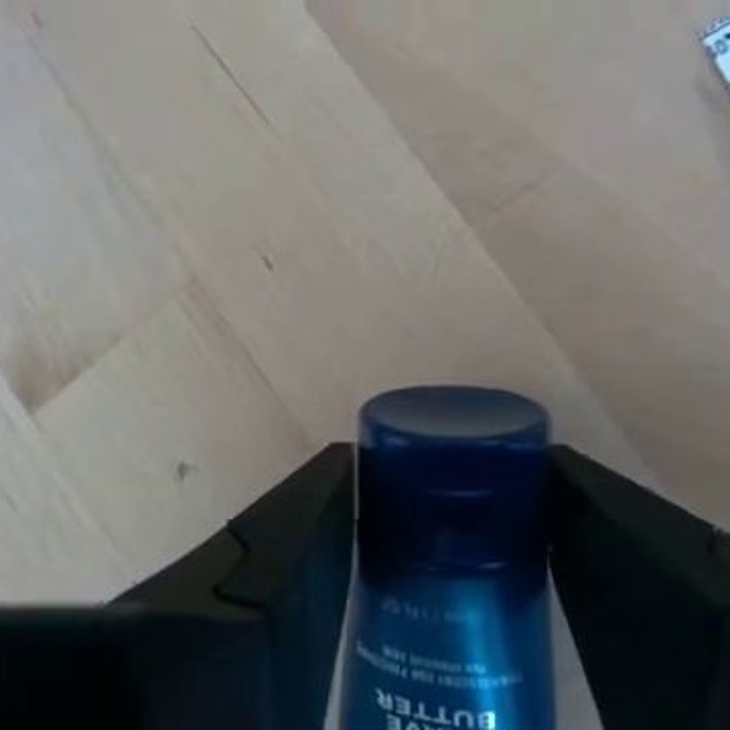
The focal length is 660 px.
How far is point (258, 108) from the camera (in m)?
0.12
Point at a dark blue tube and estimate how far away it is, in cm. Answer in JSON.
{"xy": [447, 655], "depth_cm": 8.7}
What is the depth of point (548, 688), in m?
0.09
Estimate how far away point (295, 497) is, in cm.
8.3
